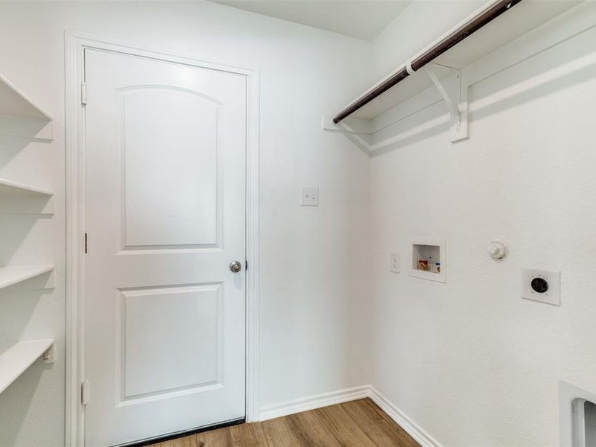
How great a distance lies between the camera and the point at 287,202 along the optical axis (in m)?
1.82

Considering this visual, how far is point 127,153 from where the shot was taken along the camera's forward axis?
59.5 inches

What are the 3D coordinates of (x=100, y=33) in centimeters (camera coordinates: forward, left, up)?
(146, 100, 96)

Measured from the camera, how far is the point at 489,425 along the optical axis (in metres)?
1.25

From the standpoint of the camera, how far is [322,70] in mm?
1913

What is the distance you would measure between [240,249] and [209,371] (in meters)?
0.71

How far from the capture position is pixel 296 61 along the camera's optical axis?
1.85 meters

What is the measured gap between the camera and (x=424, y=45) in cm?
161

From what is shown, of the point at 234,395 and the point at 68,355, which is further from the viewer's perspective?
the point at 234,395

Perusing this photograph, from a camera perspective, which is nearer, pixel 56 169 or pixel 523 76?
pixel 523 76

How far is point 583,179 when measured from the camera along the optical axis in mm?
973

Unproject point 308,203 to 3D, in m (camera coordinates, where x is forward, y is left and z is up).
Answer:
(1.86, -0.06, 0.12)

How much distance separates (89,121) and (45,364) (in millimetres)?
1201

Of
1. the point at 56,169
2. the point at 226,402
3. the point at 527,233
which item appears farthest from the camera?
the point at 226,402

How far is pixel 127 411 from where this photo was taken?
59.6 inches

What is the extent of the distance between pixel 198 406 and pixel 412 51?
235 centimetres

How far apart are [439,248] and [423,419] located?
3.01 feet

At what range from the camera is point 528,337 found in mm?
1121

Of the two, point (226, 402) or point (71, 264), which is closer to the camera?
point (71, 264)

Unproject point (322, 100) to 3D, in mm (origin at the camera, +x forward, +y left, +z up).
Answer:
(1909, -159, 793)

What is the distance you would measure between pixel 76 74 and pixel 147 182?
1.96 ft

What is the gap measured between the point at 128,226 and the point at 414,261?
1560 mm

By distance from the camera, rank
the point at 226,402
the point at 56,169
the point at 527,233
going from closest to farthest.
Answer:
the point at 527,233 → the point at 56,169 → the point at 226,402
